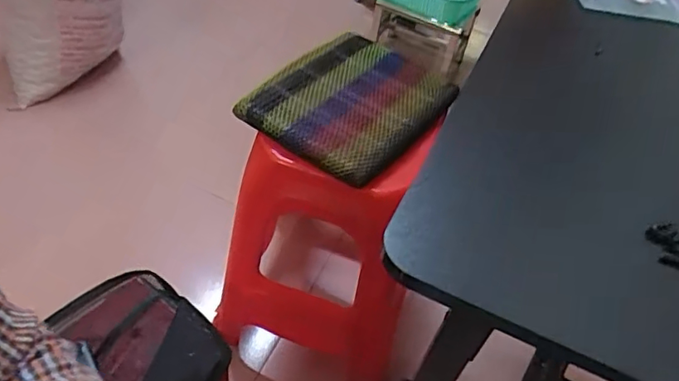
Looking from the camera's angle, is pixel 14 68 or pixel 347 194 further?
pixel 14 68

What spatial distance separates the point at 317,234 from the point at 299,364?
32.4 cm

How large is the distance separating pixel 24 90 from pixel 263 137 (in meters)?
1.047

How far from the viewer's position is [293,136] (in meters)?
0.813

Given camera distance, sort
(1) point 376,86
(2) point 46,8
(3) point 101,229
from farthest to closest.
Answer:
(3) point 101,229
(2) point 46,8
(1) point 376,86

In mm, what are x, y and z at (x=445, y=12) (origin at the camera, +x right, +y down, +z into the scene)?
(333, -558, 1741)

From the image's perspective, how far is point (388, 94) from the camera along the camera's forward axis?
874 millimetres

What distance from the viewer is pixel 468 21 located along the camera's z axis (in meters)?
1.748

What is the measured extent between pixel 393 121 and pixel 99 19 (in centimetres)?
107.4

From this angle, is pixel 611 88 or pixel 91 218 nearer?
pixel 611 88

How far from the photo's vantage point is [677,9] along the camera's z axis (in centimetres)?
70.0

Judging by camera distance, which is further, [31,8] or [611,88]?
[31,8]

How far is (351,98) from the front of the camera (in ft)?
2.907

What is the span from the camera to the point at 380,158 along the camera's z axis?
32.30 inches

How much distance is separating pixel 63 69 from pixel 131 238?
910 millimetres

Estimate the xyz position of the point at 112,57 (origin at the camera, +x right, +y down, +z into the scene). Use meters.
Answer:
(-0.682, -0.400, 1.657)

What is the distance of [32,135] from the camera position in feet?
6.951

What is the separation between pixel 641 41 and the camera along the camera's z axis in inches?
25.76

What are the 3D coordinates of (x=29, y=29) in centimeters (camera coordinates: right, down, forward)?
(-83.9, -43.6, 148.9)

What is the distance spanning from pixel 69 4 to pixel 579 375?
1477 mm

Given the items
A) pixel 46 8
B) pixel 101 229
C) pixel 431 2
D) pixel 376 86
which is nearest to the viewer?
pixel 376 86

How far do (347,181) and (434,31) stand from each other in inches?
44.06

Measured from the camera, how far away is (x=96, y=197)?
2.210 m
